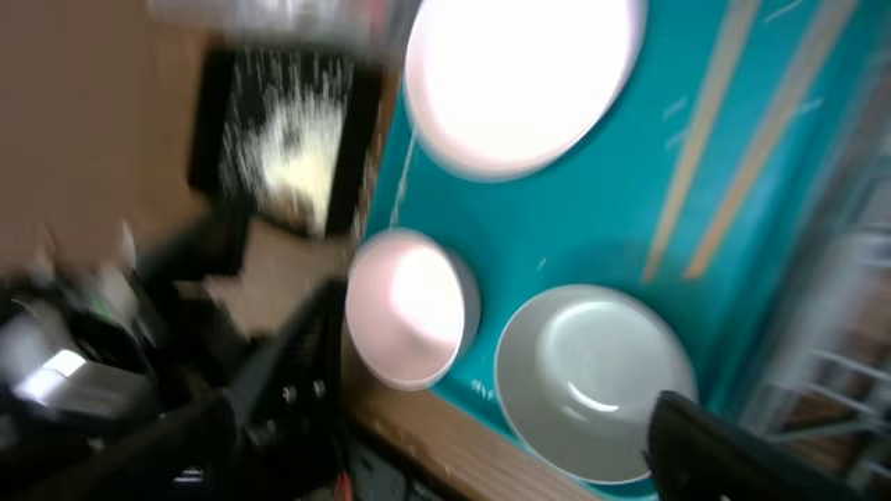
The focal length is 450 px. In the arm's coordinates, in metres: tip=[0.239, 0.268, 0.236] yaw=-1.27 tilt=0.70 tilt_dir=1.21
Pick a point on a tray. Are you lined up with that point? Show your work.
Tray: pixel (546, 230)
Where the gripper would land, going straight down: (646, 296)
Offset right in the picture: about -0.069 m
Offset up in the picture: about 0.043 m
Picture right, in the arm's axes = (cos(yaw), sin(yaw)) = (cos(-1.27), sin(-1.27)) = (0.296, -0.955)
Picture up, in the arm's axes = (-sin(yaw), cos(yaw)) = (0.955, 0.296)
Move = offset right * picture right + offset up * picture up = -0.069 * (0.296, -0.955) + 0.043 * (0.955, 0.296) = (0.021, 0.079) m
Goal = tip + move = (0.239, 0.268) + (0.021, 0.079) = (0.260, 0.347) m
Length of the move = sqrt(0.021^2 + 0.079^2) = 0.082 m
Lined up (within 0.02 m)? 0.082 >= 0.02, so no
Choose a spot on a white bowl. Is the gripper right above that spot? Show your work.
White bowl: pixel (412, 292)
Where the gripper would land, going straight down: (646, 296)
Offset right in the picture: about -0.188 m
Offset up in the picture: about -0.010 m
Picture right, in the arm's axes = (cos(yaw), sin(yaw)) = (cos(-1.27), sin(-1.27)) = (0.296, -0.955)
Picture up, in the arm's axes = (-sin(yaw), cos(yaw)) = (0.955, 0.296)
Move = offset right * picture right + offset up * picture up = -0.188 * (0.296, -0.955) + (-0.010) * (0.955, 0.296) = (-0.065, 0.177) m
Goal = tip + move = (0.239, 0.268) + (-0.065, 0.177) = (0.174, 0.445) m
Length of the move = sqrt((-0.065)^2 + 0.177^2) = 0.189 m
Lined up (within 0.02 m)? 0.189 >= 0.02, so no
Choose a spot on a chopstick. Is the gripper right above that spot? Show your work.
Chopstick: pixel (817, 46)
Where the gripper would land, going straight down: (646, 296)
Offset right in the picture: about 0.085 m
Offset up in the picture: about 0.141 m
Picture right, in the arm's axes = (cos(yaw), sin(yaw)) = (cos(-1.27), sin(-1.27)) = (0.296, -0.955)
Picture up, in the arm's axes = (-sin(yaw), cos(yaw)) = (0.955, 0.296)
Move = offset right * picture right + offset up * picture up = 0.085 * (0.296, -0.955) + 0.141 * (0.955, 0.296) = (0.160, -0.039) m
Goal = tip + move = (0.239, 0.268) + (0.160, -0.039) = (0.399, 0.229) m
Length of the move = sqrt(0.160^2 + (-0.039)^2) = 0.165 m
Lined up (within 0.02 m)? 0.165 >= 0.02, so no
